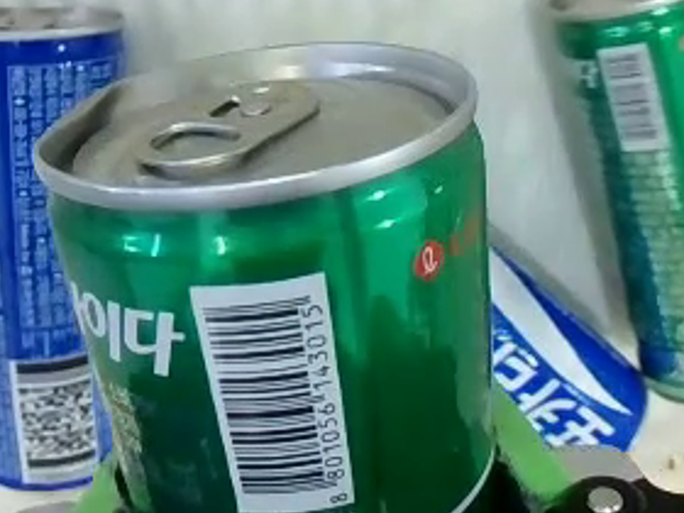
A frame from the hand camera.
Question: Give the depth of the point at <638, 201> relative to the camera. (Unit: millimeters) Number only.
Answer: 242

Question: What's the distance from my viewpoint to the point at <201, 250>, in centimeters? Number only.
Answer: 9.3

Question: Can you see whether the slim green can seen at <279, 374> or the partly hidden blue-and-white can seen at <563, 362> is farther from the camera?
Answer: partly hidden blue-and-white can

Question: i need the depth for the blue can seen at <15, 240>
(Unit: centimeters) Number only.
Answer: 21.4

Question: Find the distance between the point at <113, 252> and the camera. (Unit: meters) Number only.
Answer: 0.096

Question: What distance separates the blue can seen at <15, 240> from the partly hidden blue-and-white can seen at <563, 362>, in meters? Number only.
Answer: 0.154

